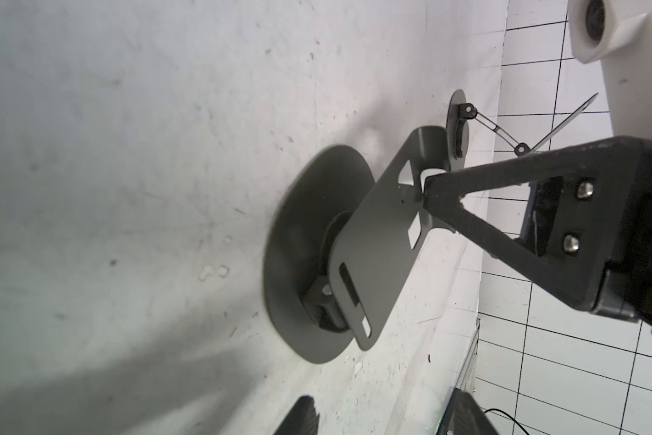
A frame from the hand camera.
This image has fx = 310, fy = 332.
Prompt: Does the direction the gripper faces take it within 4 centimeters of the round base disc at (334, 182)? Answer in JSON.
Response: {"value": false}

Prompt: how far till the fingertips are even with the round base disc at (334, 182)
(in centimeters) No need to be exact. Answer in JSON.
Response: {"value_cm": 6}

